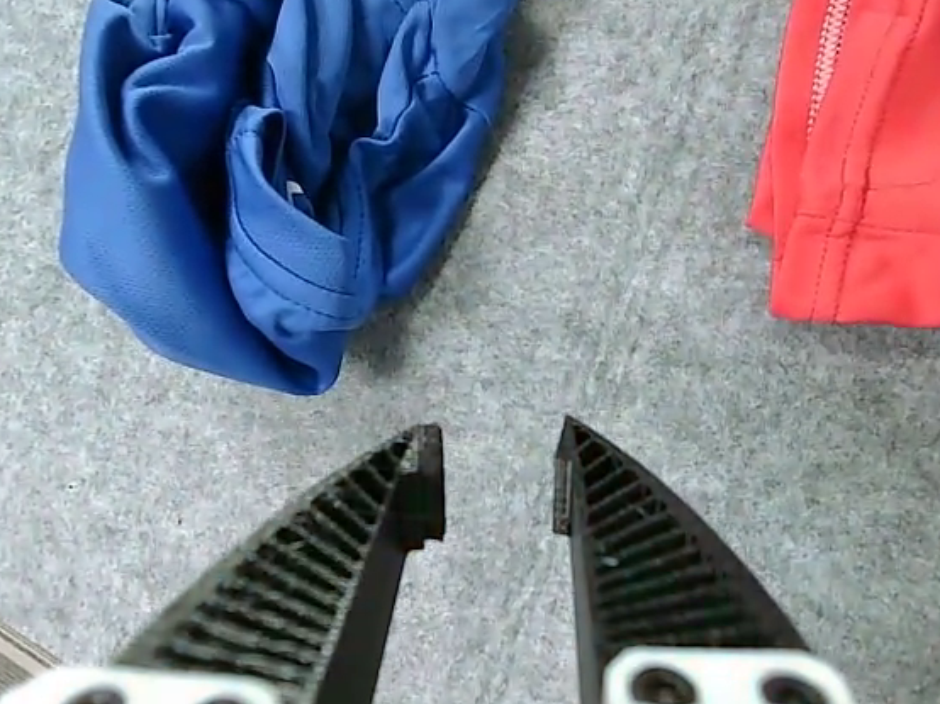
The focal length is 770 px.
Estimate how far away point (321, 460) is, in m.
0.288
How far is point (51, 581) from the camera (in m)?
0.331
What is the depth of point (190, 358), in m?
0.231
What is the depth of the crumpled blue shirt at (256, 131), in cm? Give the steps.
Physical size ≈ 12.2 cm
Edge pixels: (78, 98), (476, 172)
Size in the image = √((476 - 78)² + (172 - 98)²) = 405 px
Distance from the camera = focal length · physical size / size in the image = 770 · 12.2 / 405 = 23.2 cm
